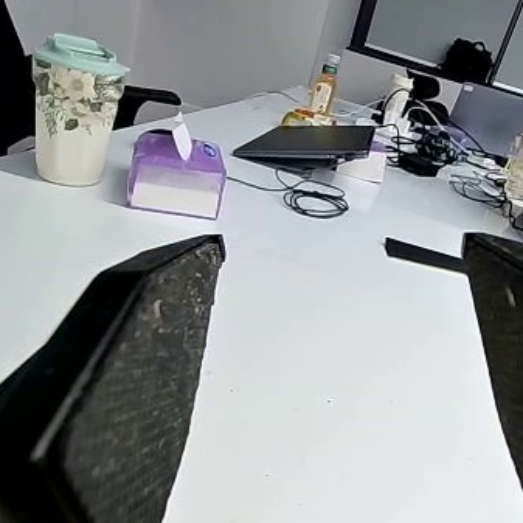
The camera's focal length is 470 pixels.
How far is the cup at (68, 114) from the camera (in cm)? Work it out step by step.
Actual span ≈ 15.6 cm
Endpoints: (52, 180), (86, 40)
Apparent span = √((86 - 52)² + (180 - 40)²) = 144 px
Depth = focal length · actual span / apparent span = 470 · 15.6 / 144 = 50.9 cm
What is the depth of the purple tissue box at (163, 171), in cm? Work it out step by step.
Actual span ≈ 10.0 cm
Endpoints: (130, 167), (224, 180)
Apparent span = √((224 - 130)² + (180 - 167)²) = 95 px
Depth = focal length · actual span / apparent span = 470 · 10.0 / 95 = 49.5 cm
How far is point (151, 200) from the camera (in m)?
0.523
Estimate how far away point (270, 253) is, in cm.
51.5
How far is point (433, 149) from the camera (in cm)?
127.8
